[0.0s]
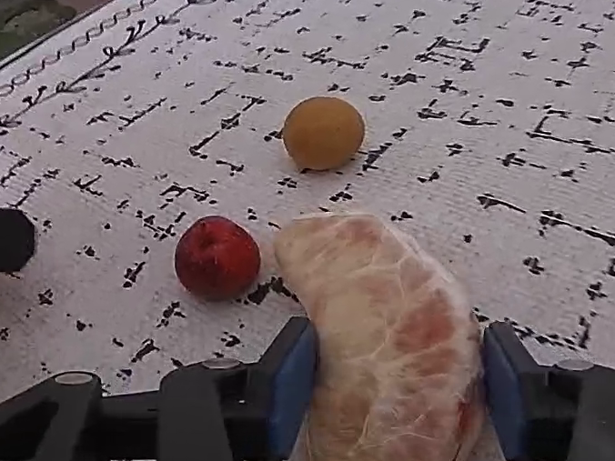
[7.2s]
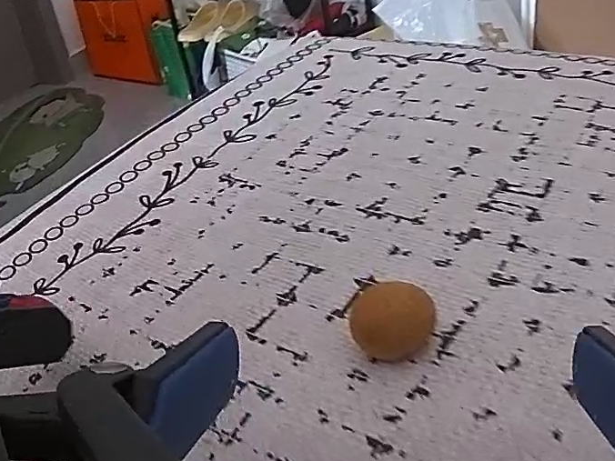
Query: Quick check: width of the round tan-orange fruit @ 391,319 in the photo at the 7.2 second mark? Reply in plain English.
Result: Probably around 2.9 cm.
